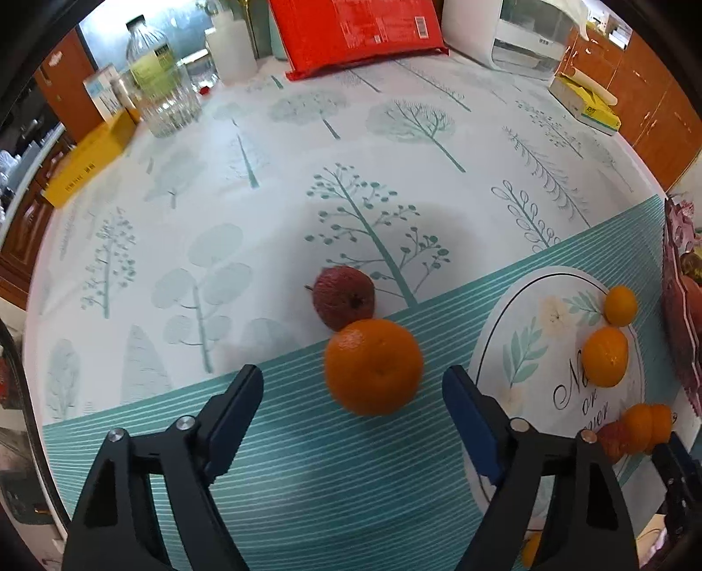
How far does the spot at pixel (359,123) lie from the point of view of this shot, in centimetres? Leave out the unit.

21.6

What's the 3D distance the spot at pixel (488,334) to the spot at pixel (359,123), in centimetres? Leave out the unit.

21.2

What's the distance to the spot at pixel (257,495) from the camera position, in centimetres? Leave out the unit.

11.5

So how far away from us is the spot at pixel (320,127) in this picture, in centimetres? Leave out the unit.

21.5

distance the spot at pixel (349,125) and the spot at pixel (440,131)
Use centimetres. Leave out the unit.

8.8

camera to the spot at pixel (349,125) distance pls
Use centimetres. Leave out the unit.

21.5

Is the spot at pixel (488,334) more than 8 cm from where the picture was taken?

yes

